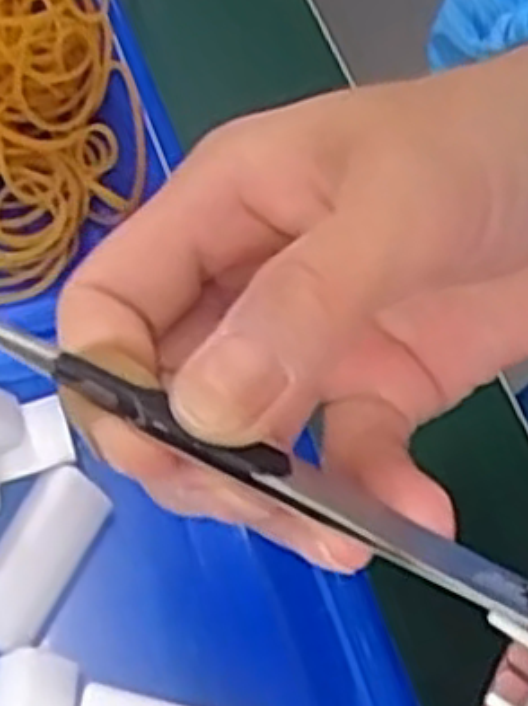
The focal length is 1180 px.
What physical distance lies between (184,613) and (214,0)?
26.8cm

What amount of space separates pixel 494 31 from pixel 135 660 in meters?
0.171

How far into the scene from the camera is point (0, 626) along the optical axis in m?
0.281

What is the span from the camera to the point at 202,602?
0.288 meters

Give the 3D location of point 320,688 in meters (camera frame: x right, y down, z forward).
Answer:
(0.013, 0.079, 0.279)

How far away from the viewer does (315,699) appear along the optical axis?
0.278m

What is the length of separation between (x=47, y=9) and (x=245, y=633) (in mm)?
197

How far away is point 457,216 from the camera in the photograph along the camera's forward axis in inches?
8.36

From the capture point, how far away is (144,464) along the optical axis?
206 mm

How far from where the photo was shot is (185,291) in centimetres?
23.3

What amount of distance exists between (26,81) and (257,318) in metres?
0.186

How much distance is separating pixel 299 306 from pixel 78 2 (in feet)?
0.655

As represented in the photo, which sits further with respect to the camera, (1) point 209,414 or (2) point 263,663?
(2) point 263,663

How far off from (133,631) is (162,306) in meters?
0.094

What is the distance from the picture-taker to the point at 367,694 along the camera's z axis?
279 millimetres

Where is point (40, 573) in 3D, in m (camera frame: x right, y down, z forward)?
(-0.053, 0.053, 0.287)

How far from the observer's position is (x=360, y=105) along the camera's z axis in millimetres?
233

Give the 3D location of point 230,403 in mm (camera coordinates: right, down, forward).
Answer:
(-6, 8, 200)

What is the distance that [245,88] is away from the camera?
0.492 m
